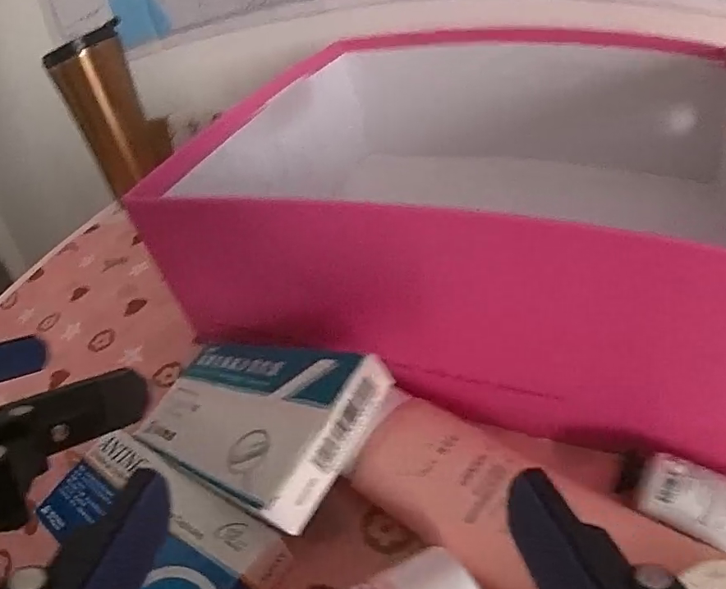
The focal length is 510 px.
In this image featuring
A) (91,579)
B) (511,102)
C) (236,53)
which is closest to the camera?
(91,579)

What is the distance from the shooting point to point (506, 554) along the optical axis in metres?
0.14

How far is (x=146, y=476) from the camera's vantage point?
0.09 meters

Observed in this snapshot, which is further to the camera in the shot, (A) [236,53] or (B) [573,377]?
(A) [236,53]

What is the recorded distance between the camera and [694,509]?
0.452 ft

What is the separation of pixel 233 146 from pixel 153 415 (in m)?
0.15

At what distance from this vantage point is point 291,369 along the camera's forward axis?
0.19 m

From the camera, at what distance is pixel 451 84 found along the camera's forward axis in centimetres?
35.0

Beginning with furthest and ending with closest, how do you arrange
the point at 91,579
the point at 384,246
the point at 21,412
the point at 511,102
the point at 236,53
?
the point at 236,53, the point at 511,102, the point at 384,246, the point at 21,412, the point at 91,579

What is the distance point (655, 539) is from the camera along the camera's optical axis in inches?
5.34

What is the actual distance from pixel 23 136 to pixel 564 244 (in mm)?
1043

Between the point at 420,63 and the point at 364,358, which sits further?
the point at 420,63

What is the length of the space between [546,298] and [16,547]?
0.871 ft

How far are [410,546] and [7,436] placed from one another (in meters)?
0.14

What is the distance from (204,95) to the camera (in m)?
0.53

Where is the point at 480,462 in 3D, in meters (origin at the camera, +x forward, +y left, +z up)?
(0.163, -0.041, -0.057)

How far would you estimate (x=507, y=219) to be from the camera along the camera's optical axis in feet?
0.44

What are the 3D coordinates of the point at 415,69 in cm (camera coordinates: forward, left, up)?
(35.3, -4.0, 17.0)

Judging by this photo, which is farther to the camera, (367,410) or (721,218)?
(721,218)

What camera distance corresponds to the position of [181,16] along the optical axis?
472 mm

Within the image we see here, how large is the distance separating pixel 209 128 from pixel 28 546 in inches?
9.50

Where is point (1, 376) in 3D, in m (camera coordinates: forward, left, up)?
(0.187, 0.165, -0.034)

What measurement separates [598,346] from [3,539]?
0.29 metres
